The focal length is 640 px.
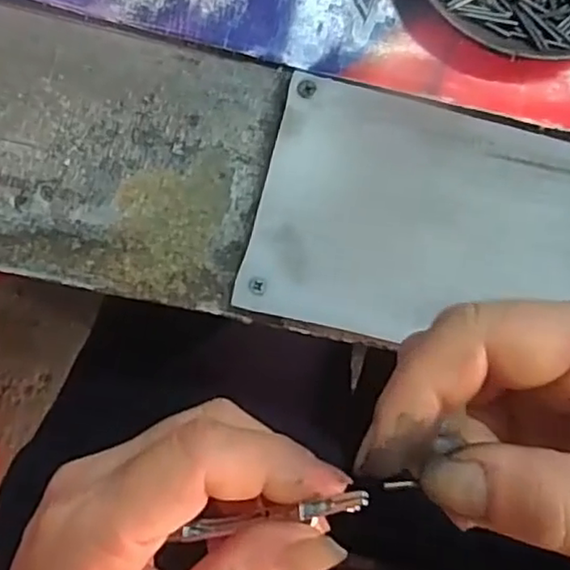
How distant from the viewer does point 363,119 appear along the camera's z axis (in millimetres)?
242

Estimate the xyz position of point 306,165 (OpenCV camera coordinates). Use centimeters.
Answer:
(0.9, -4.6, 24.3)

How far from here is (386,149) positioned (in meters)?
0.24

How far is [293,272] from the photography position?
247 millimetres

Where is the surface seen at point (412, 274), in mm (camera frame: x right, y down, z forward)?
(48, -5, 242)

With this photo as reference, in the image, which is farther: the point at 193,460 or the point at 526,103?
the point at 526,103

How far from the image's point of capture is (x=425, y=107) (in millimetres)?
245

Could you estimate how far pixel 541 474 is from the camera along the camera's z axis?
158 mm

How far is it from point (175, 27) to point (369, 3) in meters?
0.08

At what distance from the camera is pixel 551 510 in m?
0.15

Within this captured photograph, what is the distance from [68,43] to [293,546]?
0.634 feet

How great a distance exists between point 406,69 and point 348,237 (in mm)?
72

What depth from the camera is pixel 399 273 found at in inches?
9.54

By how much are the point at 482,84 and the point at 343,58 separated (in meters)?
0.06

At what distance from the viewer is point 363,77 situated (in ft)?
0.81

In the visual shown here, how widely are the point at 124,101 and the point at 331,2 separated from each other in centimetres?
9.2

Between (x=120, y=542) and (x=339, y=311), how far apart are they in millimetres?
111

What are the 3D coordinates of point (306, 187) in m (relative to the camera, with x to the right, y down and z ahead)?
(0.008, -0.038, 0.243)

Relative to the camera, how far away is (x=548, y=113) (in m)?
0.25

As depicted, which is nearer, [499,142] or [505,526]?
[505,526]
